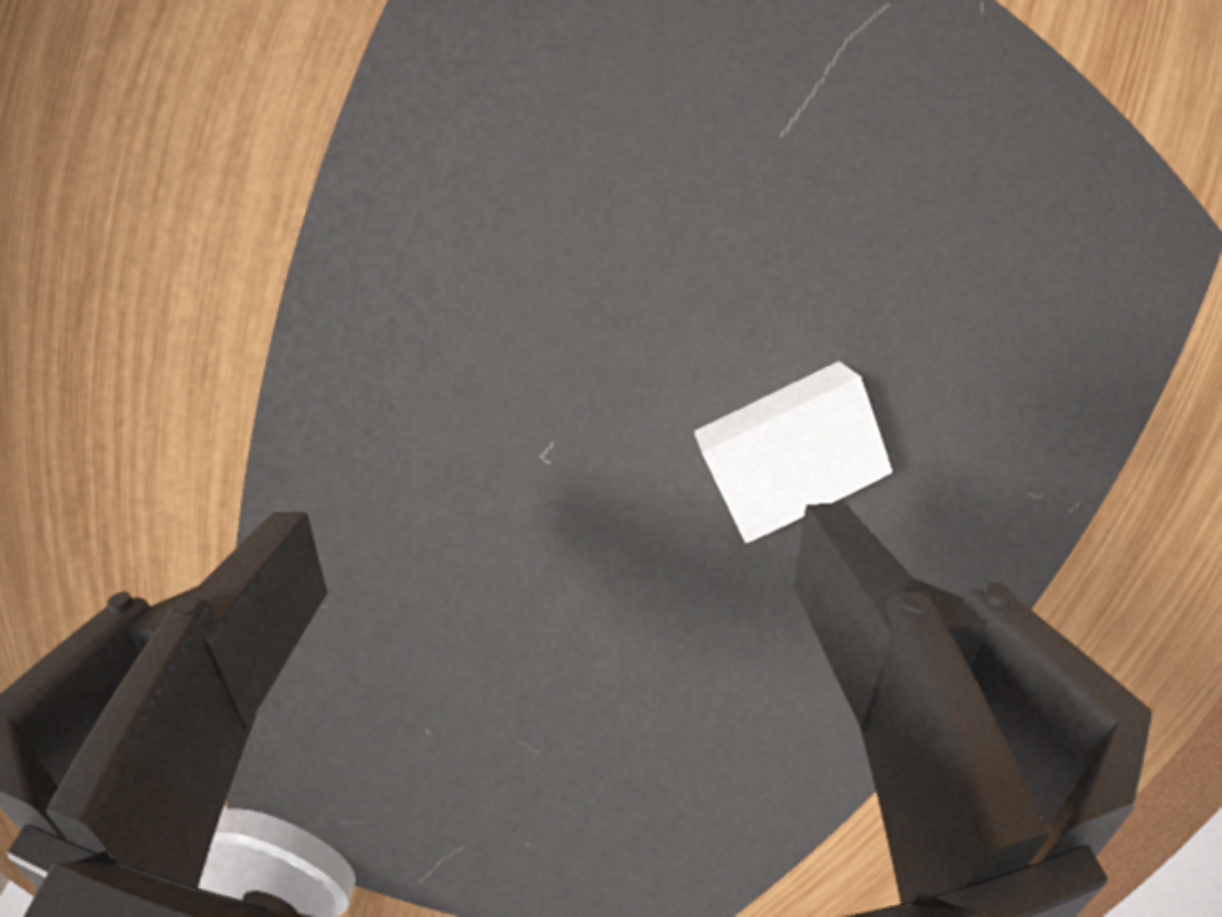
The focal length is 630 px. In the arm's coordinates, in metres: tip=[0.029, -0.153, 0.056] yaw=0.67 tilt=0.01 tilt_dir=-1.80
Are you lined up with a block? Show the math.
Block: at (795, 449)
Where the gripper would land: (567, 435)
Error right in the picture ~ 0.062 m
Error up in the picture ~ 0.001 m
Picture right, in the arm's axes = (cos(yaw), sin(yaw)) = (cos(0.67), sin(0.67)) = (0.784, 0.621)
Picture up, in the arm's axes = (-sin(yaw), cos(yaw)) = (-0.621, 0.784)
Move = error right * picture right + error up * picture up = 0.062 * (0.784, 0.621) + 0.001 * (-0.621, 0.784) = (0.048, 0.039) m
Target = tip + move = (0.029, -0.153) + (0.048, 0.039) = (0.077, -0.114) m
Length of the move = sqrt(0.048**2 + 0.039**2) = 0.062 m
Lined up (within 0.02 m)? 0.062 >= 0.02, so no
